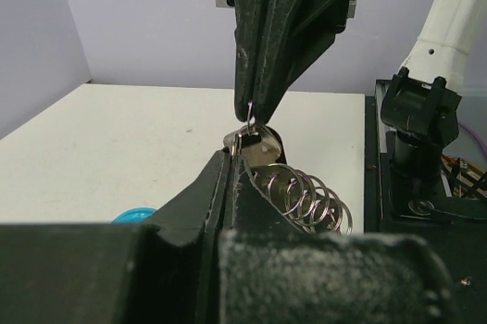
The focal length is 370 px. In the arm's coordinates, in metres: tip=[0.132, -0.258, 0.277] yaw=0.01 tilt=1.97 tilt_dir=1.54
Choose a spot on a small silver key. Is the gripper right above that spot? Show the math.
Small silver key: at (255, 141)
Where the gripper would land: (231, 161)
Offset right in the image ≈ 0.010 m
Offset up in the image ≈ 0.008 m
Image right, in the arm's axes = (cos(yaw), sin(yaw)) = (cos(0.01), sin(0.01)) = (1.000, 0.010)
Image up, in the arm's axes = (-sin(yaw), cos(yaw)) = (-0.010, 1.000)
Move = offset right × image right + offset up × image up = 0.010 × (1.000, 0.010) + 0.008 × (-0.010, 1.000) = (0.010, 0.008) m
Target = tip + move = (0.132, -0.258) + (0.010, 0.008) = (0.142, -0.250) m
Length of the move = √(0.010² + 0.008²) = 0.013 m
Lined up (within 0.02 m)? 0.013 < 0.02, so yes
